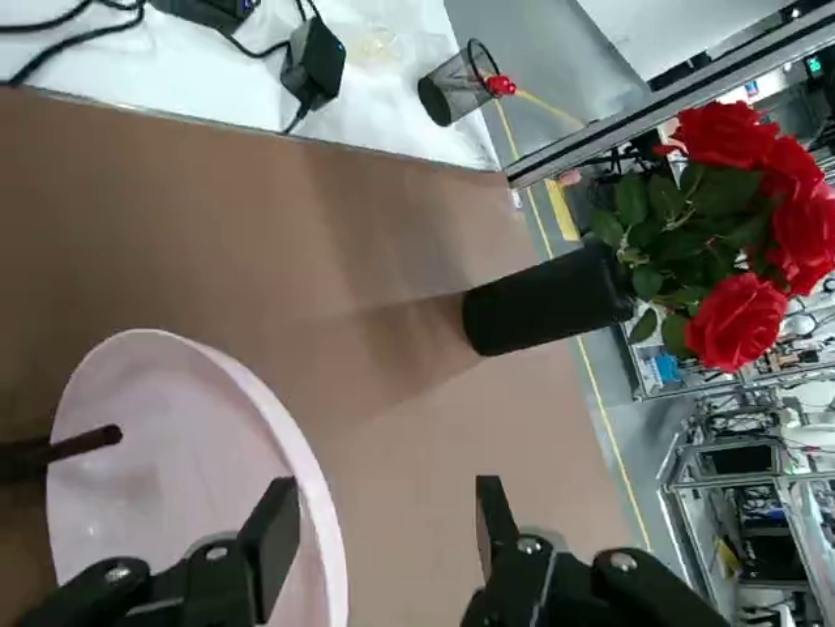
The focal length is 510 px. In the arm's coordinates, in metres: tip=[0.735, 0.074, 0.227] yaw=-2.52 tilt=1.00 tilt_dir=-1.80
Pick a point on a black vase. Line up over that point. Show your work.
Black vase: pixel (578, 293)
Going straight down, the gripper lands at: (229, 514)
Offset right in the picture ≈ 0.361 m
Offset up in the picture ≈ 0.250 m
Picture right, in the arm's axes = (cos(yaw), sin(yaw)) = (cos(-2.52), sin(-2.52)) = (-0.813, -0.582)
Picture up, in the arm's axes = (-sin(yaw), cos(yaw)) = (0.582, -0.813)
Move = offset right * picture right + offset up * picture up = 0.361 * (-0.813, -0.582) + 0.250 * (0.582, -0.813) = (-0.148, -0.413) m
Goal = tip + move = (0.735, 0.074) + (-0.148, -0.413) = (0.587, -0.339) m
Length of the move = sqrt((-0.148)^2 + (-0.413)^2) = 0.439 m
Already lined up (within 0.02 m)? 0.439 >= 0.02, so no
